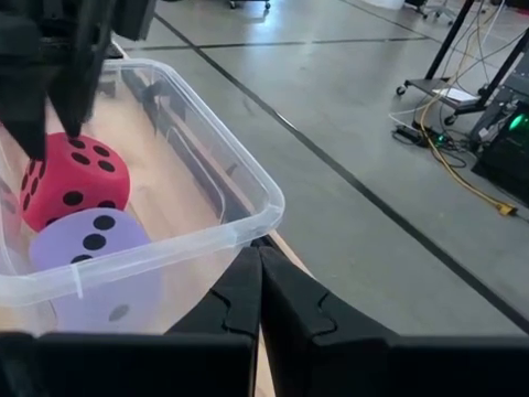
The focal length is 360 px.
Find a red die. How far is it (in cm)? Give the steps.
Pixel: (81, 181)
Edge pixels: (21, 188), (124, 162)
Span in the image = √((124 - 21)² + (188 - 162)²) = 106 px
Real span ≈ 9.9 cm
Distance = focal length × real span / span in the image = 360 × 9.9 / 106 = 33.6 cm
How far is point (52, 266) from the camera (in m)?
0.248
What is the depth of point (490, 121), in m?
2.420
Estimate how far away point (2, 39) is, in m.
0.182
